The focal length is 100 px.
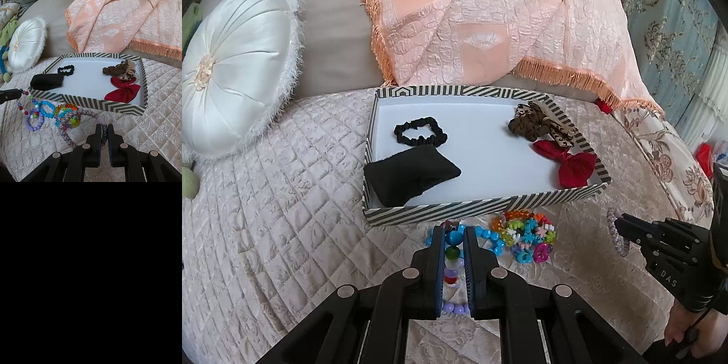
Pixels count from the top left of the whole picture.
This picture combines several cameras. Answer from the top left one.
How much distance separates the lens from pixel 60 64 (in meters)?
0.40

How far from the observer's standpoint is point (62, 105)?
232 mm

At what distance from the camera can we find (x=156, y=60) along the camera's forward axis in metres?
0.35

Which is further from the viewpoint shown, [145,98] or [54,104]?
[54,104]

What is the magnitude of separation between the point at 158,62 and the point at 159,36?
0.12 m

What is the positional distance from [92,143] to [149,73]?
0.998 ft

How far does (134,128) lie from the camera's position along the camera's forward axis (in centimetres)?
16.1

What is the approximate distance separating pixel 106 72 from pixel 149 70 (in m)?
0.16

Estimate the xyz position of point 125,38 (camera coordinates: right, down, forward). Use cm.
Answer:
(13.1, -22.1, 33.5)

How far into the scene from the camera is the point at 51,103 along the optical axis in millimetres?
240

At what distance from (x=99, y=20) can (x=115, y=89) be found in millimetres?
338

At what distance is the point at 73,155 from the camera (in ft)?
0.20

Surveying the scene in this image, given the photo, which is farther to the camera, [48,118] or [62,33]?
[62,33]

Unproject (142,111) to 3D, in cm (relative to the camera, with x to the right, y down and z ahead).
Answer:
(9.8, 3.7, 16.4)

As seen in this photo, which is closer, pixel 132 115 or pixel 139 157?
pixel 139 157

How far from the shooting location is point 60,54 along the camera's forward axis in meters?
0.57

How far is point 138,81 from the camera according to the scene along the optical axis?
0.26 meters

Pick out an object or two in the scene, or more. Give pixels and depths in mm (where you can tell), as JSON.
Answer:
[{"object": "tray", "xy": [89, 103], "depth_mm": 201}, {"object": "braided grey-purple bracelet", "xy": [64, 133]}, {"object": "blue bead bracelet", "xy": [46, 108]}, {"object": "purple bead bracelet", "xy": [35, 124]}]
